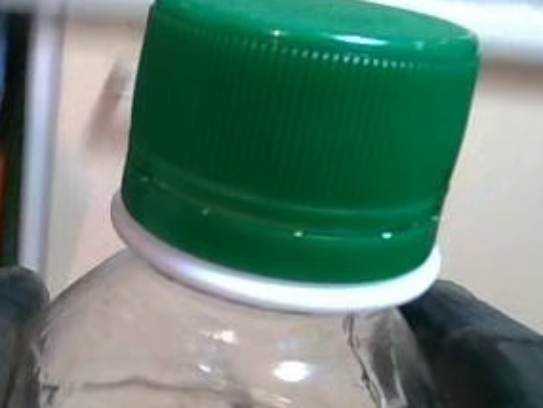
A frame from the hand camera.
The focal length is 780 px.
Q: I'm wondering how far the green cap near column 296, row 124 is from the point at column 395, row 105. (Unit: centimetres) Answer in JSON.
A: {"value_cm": 0.8}
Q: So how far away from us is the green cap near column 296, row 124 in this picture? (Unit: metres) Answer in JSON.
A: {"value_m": 0.061}
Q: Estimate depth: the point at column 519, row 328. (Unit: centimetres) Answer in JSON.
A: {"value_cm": 8.6}
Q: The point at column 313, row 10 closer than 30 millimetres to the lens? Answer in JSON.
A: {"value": false}
